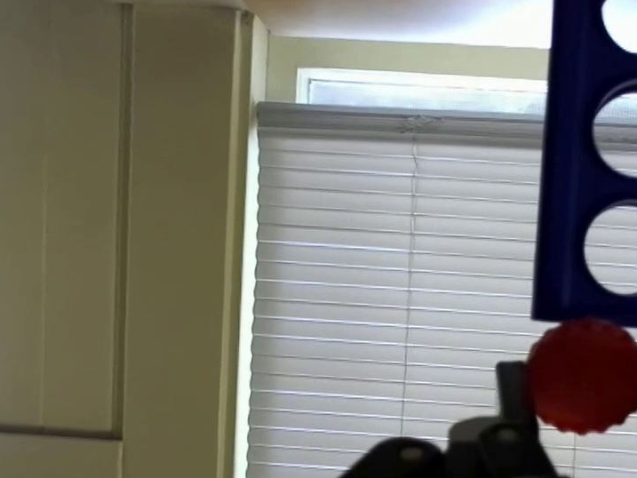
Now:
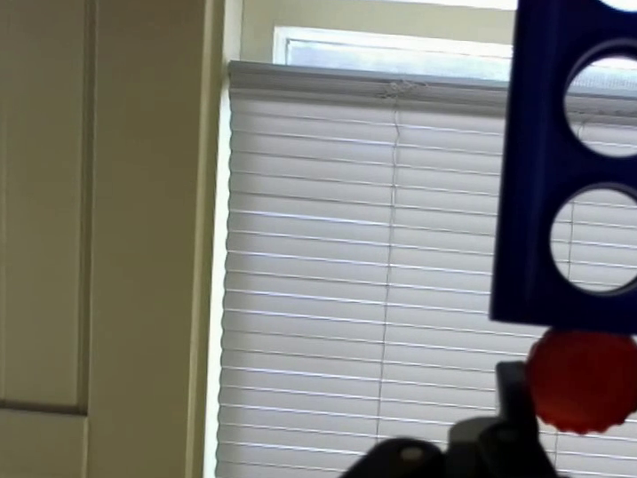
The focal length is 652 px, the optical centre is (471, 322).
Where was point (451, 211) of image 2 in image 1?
[468, 237]
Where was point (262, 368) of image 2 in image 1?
[290, 390]
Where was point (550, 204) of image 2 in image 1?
[583, 220]
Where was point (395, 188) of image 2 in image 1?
[414, 216]
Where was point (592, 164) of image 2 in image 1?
[617, 184]
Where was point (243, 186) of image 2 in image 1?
[271, 217]
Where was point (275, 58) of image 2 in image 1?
[299, 97]
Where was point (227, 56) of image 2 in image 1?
[254, 97]
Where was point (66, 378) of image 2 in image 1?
[101, 403]
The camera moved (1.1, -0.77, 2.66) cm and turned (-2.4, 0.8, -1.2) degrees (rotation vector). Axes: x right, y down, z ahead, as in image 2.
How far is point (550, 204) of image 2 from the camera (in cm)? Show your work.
Match in image 1: (583, 220)
Lens distortion: small
With the camera's turn undone = (583, 220) rotated by (2.4, -0.8, 1.2) degrees = (577, 194)
Disparity in x = 577 - 550 = 27 px
Pixels from centre = 577 - 471 = 106 px
Depth = (focal length * move right - pixels from centre * move ahead) / disparity = (652 * 1.1 - 106 * 2.66) / 27 = (717.2 - 281.96) / 27 = 435.24 / 27 = 16.1 cm
